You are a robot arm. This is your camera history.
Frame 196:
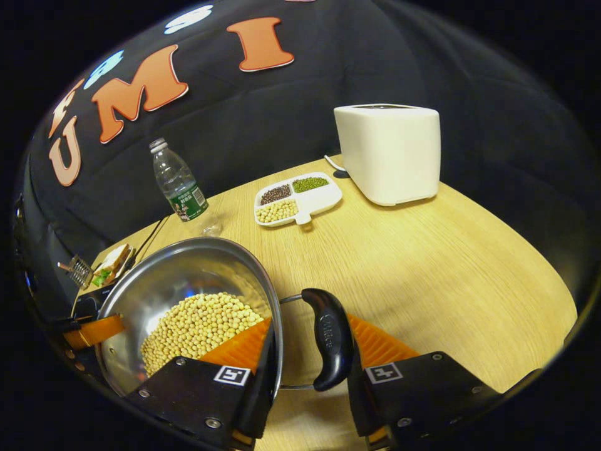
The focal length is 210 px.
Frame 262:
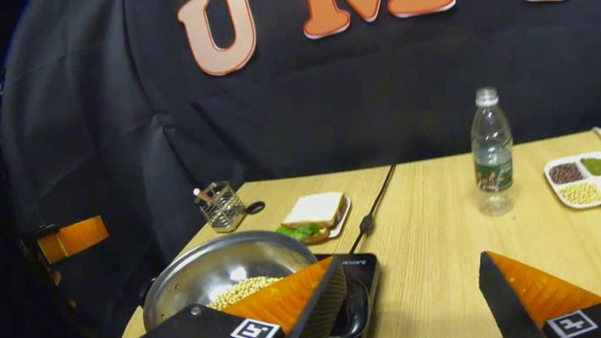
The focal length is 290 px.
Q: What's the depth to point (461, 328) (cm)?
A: 24
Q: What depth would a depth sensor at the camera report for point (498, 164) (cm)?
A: 32
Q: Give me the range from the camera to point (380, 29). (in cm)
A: 53
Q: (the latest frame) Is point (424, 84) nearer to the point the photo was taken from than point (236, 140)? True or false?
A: True.
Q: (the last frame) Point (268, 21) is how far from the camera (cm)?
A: 62
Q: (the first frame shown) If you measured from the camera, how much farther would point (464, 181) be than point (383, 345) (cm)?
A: 45
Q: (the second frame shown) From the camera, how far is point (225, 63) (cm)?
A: 74
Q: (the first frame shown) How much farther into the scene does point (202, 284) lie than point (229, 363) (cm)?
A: 15
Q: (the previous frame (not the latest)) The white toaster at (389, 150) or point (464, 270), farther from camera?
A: white toaster at (389, 150)
